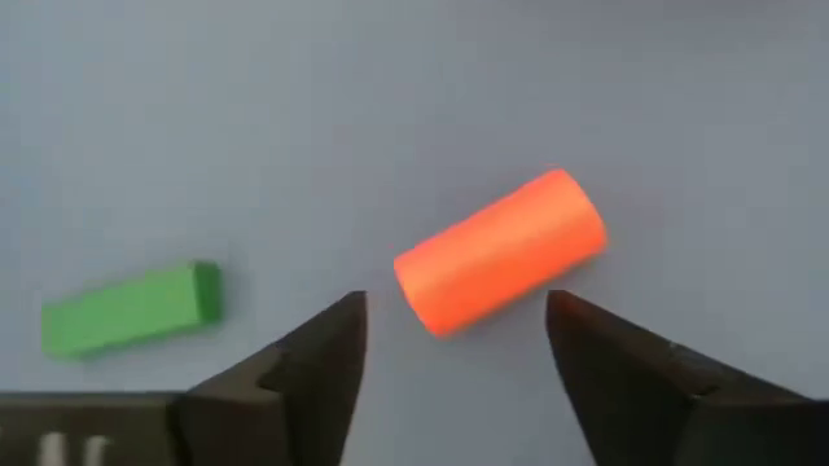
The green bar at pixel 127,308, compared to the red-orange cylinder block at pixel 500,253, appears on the left side in the image.
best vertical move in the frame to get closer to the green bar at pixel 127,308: down
